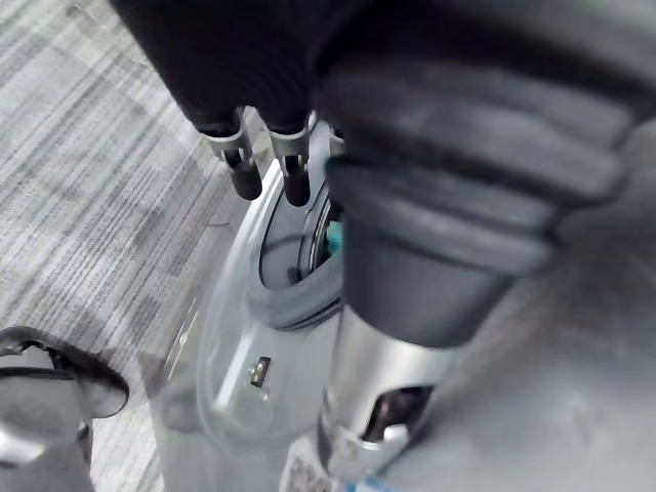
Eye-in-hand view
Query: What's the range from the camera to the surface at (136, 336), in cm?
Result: The surface at (136, 336) sits about 51.7 cm away.
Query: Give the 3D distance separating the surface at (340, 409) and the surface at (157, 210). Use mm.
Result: Close to 605 mm.
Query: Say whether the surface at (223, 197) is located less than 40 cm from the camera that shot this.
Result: No.
